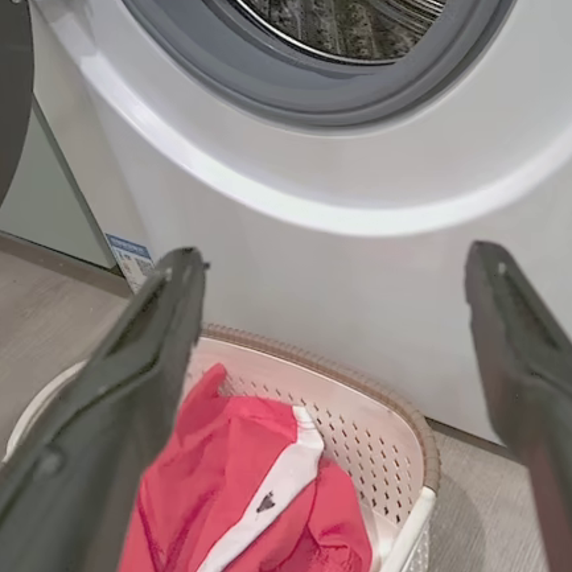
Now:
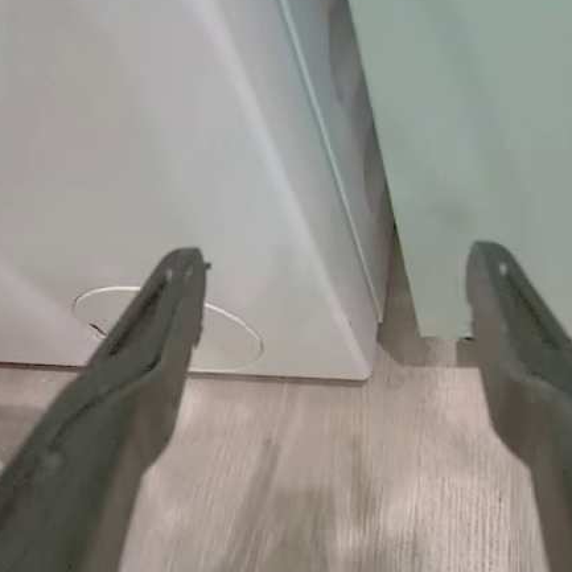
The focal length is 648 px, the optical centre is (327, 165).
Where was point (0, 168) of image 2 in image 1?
[554, 270]
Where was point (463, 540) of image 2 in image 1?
out of view
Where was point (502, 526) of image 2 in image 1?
out of view
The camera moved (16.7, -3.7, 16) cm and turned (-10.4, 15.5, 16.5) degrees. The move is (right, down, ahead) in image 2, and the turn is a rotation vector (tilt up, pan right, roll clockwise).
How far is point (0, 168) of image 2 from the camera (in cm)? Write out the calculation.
Same point in image 1: (554, 270)
Lens distortion: small
Without the rotation = (554, 270) rotated by (10.4, -15.5, -16.5) degrees = (374, 110)
Disparity in x = 374 - 0 = 374 px
Pixels from centre = 374 - 327 = 47 px
Depth = (focal length · move right - pixels from centre · move ahead) / disparity = (648 · 16.7 - 47 · 16) / 374 = (10821.6 - 752) / 374 = 10069.6 / 374 = 26.9 cm
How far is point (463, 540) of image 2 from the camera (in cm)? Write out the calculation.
Same point in image 1: out of view, so can't triangulate
Depth ≈ 36.0 cm
